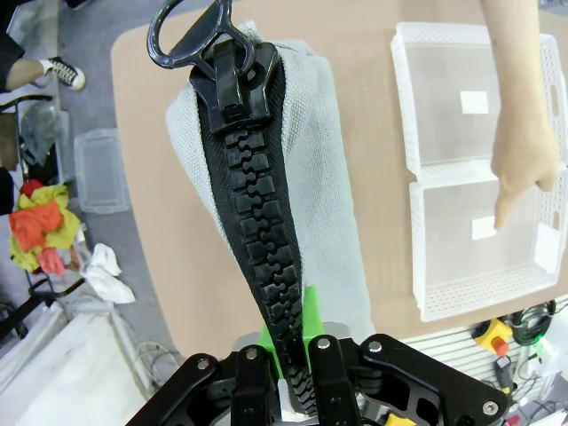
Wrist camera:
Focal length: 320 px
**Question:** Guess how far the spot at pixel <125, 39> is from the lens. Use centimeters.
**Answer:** about 41.2 cm

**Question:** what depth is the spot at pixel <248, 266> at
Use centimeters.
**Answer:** about 11.0 cm

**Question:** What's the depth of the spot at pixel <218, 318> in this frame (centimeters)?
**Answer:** about 54.1 cm

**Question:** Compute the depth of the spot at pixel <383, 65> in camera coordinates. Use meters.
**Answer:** about 0.417 m

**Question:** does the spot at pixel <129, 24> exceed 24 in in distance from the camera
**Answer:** yes

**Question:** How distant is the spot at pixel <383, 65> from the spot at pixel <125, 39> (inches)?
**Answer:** about 15.8 in

